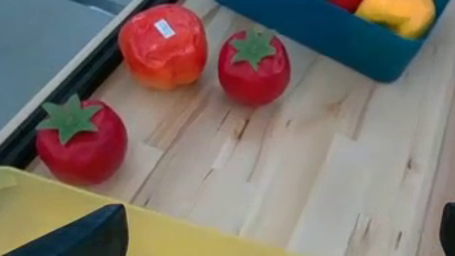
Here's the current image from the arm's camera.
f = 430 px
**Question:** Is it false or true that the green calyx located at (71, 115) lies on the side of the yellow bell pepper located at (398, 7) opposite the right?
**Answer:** true

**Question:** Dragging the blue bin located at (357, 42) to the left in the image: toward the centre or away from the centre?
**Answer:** toward the centre

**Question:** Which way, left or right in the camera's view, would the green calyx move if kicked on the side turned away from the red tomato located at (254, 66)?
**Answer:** right

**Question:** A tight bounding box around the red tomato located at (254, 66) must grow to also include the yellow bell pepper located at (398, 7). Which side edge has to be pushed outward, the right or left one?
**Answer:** right

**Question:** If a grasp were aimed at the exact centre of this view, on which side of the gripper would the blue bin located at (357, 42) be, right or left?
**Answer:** right

